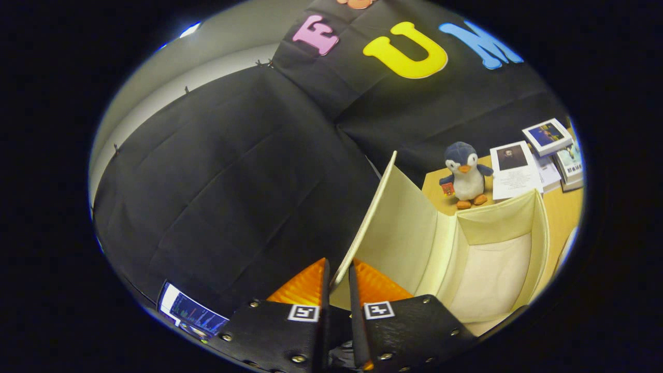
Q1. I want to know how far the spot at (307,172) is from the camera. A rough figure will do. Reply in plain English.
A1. Maybe 74 cm.

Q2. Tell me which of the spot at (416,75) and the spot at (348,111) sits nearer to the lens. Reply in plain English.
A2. The nearer one is the spot at (416,75).

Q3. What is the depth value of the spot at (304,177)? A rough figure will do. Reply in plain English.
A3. Roughly 72 cm from the viewpoint.

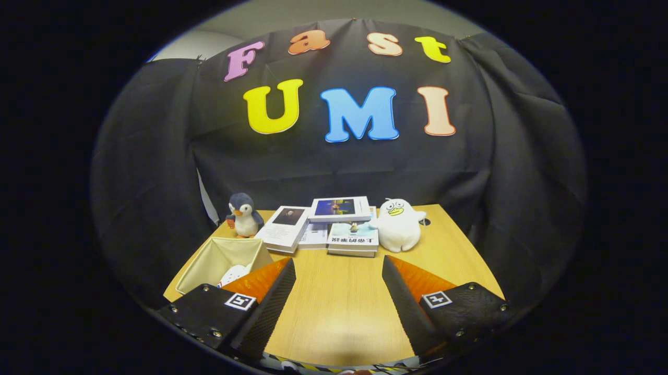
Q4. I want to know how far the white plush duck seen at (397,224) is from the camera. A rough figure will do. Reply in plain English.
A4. Maybe 53 cm.

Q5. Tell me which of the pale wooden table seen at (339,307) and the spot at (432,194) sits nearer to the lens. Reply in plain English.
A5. The nearer one is the pale wooden table seen at (339,307).

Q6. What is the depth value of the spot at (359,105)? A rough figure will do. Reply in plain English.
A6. Roughly 72 cm from the viewpoint.

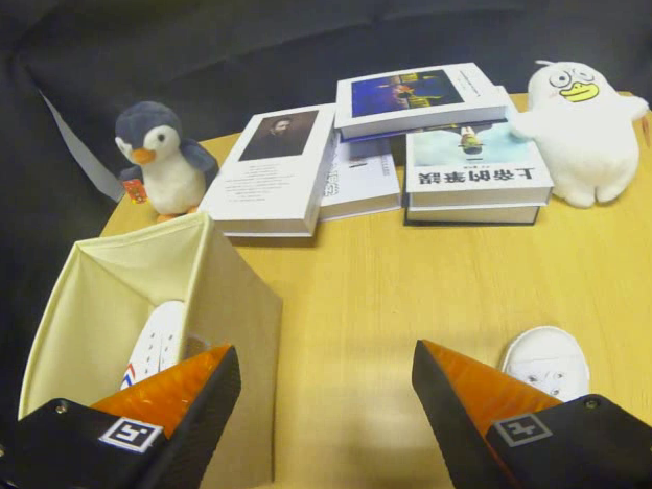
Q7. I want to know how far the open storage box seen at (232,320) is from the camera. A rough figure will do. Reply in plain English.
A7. Maybe 27 cm.

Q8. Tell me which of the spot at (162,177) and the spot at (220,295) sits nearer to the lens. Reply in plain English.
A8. The nearer one is the spot at (220,295).

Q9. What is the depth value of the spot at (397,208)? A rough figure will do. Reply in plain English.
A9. Roughly 44 cm from the viewpoint.

